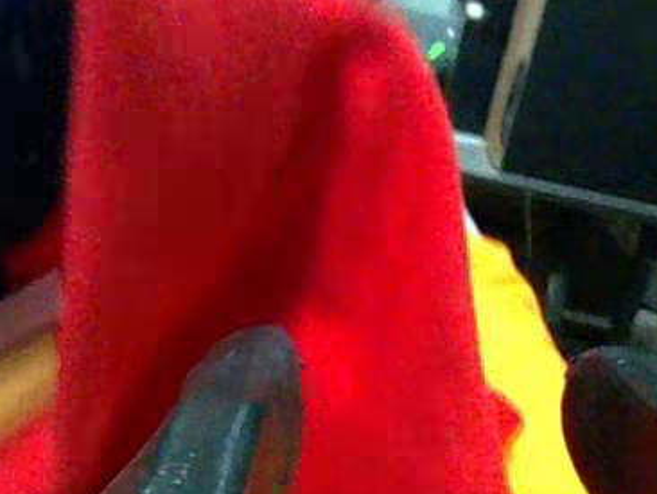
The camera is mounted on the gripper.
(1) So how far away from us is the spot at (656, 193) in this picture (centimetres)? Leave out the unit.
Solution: 91.6
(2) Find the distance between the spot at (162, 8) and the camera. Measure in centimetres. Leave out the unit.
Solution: 12.0
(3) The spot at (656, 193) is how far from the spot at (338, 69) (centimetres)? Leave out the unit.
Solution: 86.2
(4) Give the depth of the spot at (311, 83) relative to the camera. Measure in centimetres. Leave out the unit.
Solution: 16.3
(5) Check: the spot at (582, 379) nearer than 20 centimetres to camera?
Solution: yes
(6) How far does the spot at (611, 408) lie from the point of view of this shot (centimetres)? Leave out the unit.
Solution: 8.5
